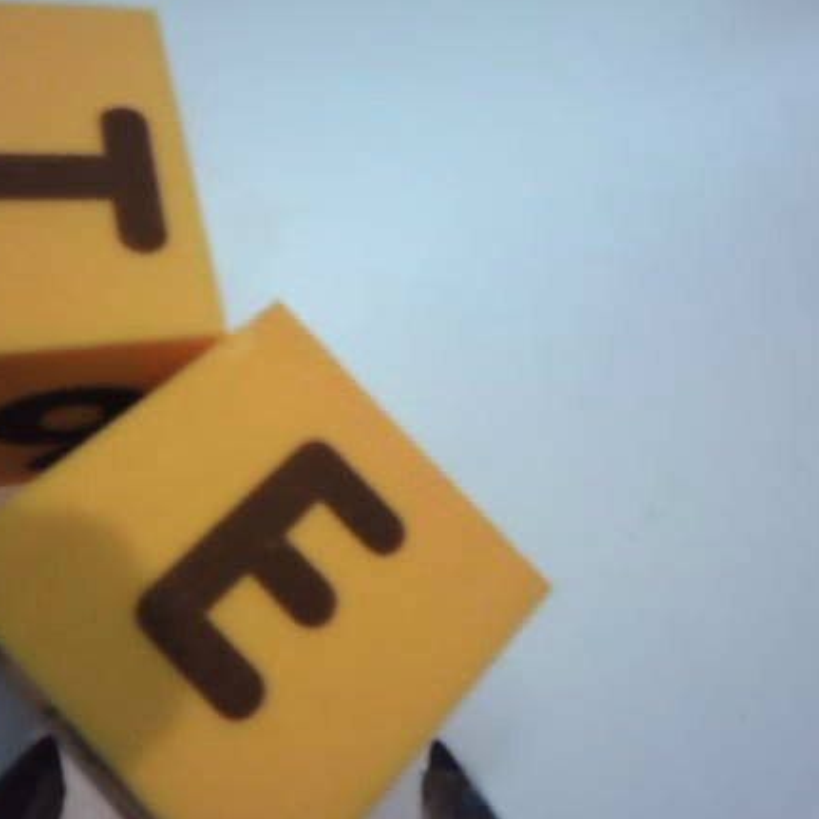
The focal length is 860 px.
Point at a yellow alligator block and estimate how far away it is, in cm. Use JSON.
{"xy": [247, 591], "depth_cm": 9.2}
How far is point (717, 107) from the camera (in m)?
0.222
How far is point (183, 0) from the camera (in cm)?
18.3
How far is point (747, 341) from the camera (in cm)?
19.7
